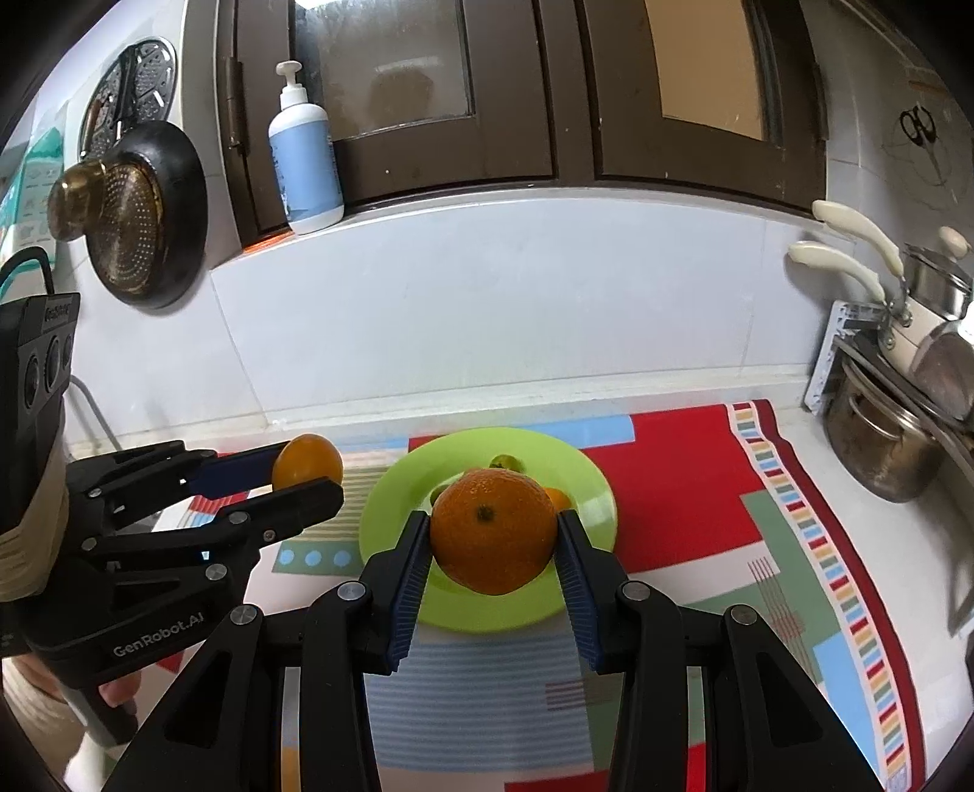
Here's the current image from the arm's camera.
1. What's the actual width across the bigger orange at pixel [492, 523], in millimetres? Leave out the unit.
38
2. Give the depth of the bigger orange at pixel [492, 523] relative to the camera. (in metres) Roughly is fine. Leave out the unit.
0.10
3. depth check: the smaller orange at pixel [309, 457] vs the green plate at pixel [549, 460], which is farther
green plate
